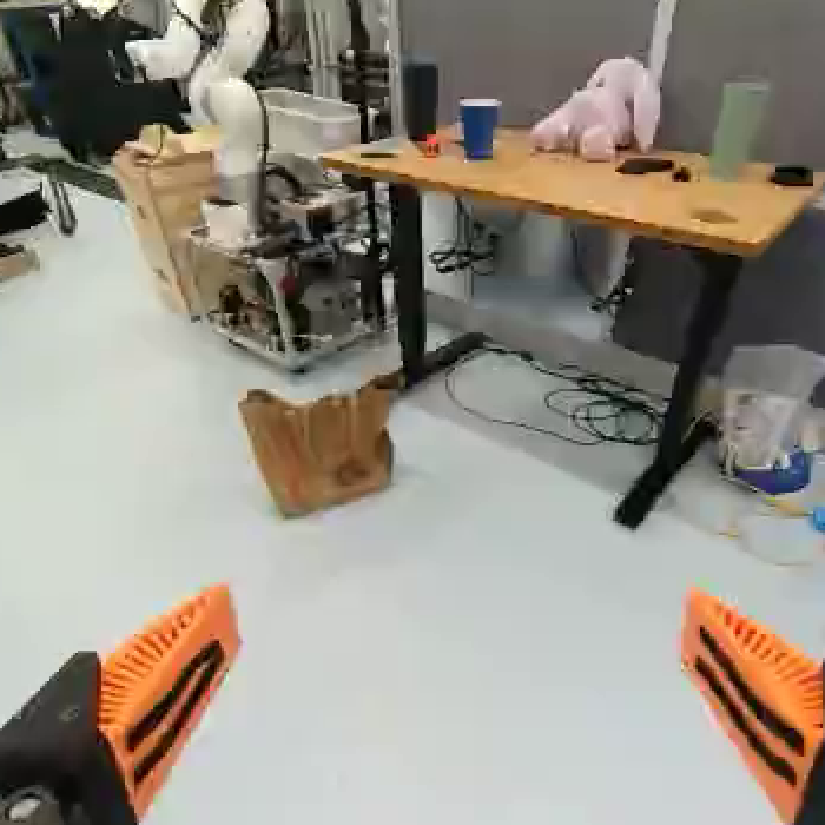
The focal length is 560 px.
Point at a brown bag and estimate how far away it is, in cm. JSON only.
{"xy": [321, 451], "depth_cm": 133.5}
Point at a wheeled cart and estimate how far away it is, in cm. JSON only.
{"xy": [291, 276], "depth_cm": 169.3}
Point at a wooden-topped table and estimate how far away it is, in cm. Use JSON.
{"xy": [590, 192], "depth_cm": 112.5}
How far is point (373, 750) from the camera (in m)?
0.962
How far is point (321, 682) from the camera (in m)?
1.059
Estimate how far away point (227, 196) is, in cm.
163.0
